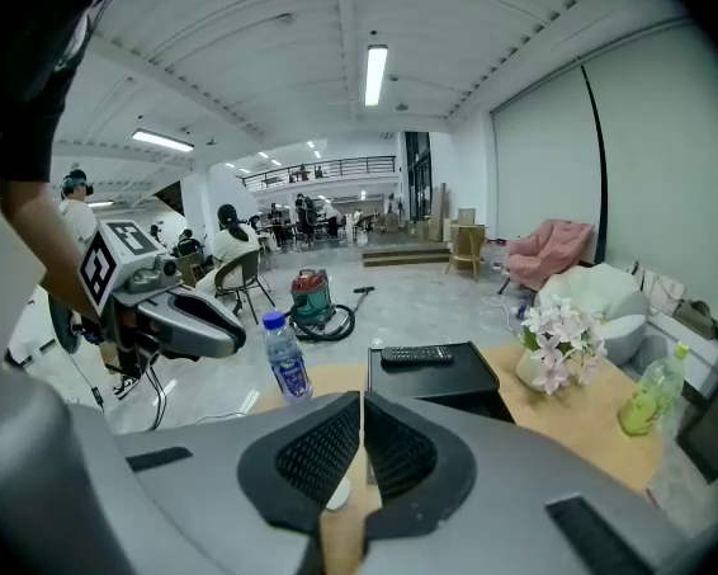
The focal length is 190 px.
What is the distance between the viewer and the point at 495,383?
28.3 centimetres

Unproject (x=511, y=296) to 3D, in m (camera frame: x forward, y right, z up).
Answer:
(1.751, 1.654, -0.079)

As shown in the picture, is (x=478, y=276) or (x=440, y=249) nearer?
(x=478, y=276)

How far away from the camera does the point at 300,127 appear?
2.965 m

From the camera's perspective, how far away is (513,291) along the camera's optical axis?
187.2 centimetres

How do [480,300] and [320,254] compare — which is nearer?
[480,300]

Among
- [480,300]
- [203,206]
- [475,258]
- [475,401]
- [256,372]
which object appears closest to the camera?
[475,401]

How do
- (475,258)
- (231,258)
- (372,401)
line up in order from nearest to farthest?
(372,401), (231,258), (475,258)

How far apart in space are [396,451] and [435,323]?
155.0 cm

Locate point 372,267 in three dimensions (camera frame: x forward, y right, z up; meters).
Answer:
(3.386, 0.236, 0.361)

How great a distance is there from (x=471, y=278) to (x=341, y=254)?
8.260 ft

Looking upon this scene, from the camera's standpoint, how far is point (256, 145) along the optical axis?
309.7 centimetres

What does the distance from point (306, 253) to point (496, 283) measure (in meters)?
3.472

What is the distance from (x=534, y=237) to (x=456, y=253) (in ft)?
3.601

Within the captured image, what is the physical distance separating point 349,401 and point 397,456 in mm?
36

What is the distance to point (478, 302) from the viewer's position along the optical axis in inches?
67.89

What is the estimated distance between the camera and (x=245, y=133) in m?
2.734

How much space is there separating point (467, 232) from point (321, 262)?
279.8cm

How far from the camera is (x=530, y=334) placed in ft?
1.043

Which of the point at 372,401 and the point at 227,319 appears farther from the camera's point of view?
the point at 227,319

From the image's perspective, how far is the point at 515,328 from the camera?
4.043 feet

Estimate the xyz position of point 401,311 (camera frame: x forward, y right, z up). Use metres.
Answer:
(1.724, 0.391, -0.221)

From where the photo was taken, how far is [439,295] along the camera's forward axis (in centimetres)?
199.4
